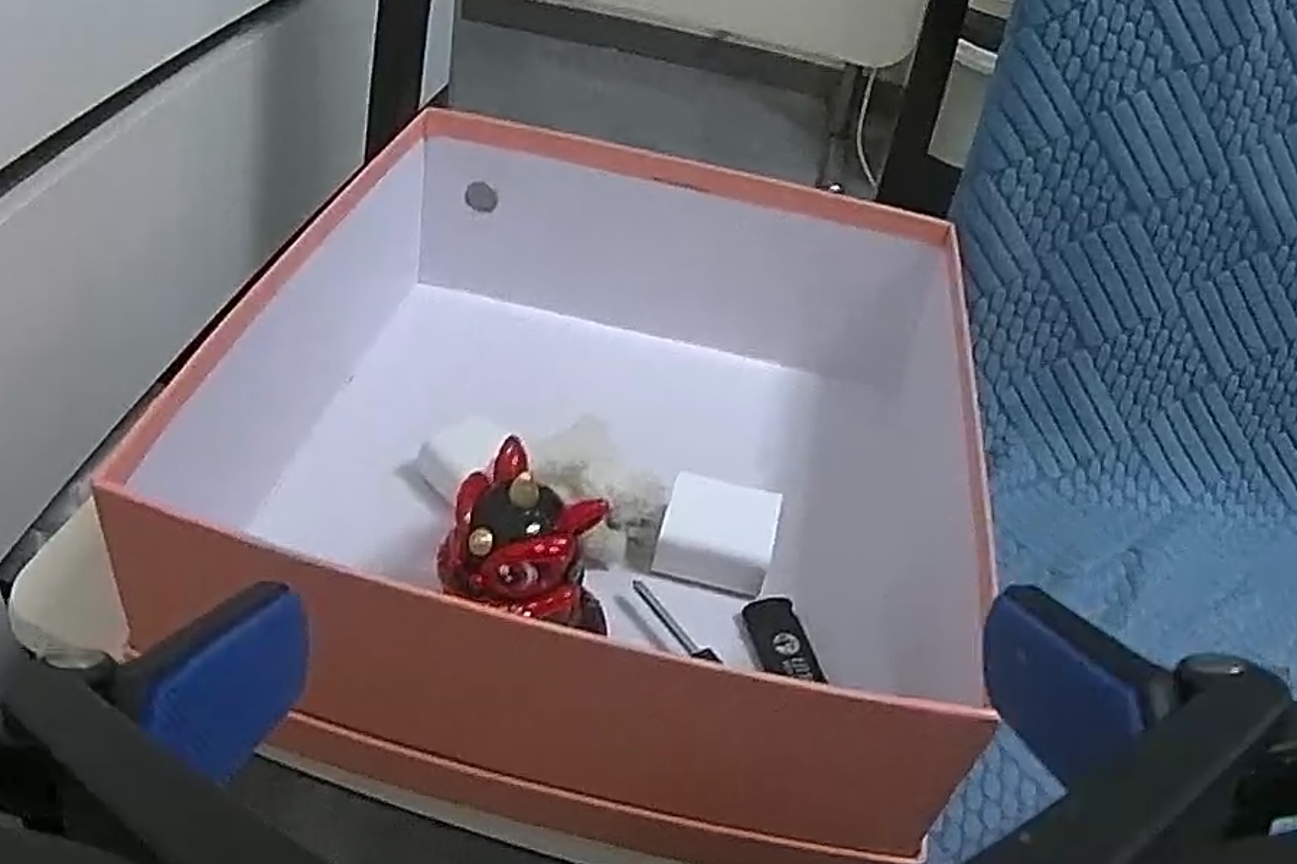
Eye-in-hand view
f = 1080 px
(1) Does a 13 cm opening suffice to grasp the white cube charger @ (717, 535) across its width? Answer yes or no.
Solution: yes
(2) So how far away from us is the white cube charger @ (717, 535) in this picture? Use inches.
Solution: The depth is 18.8 in.
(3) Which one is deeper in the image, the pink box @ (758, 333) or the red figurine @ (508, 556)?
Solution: The pink box, by depth.
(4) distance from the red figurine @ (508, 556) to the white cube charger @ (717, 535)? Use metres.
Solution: I get 0.121 m.
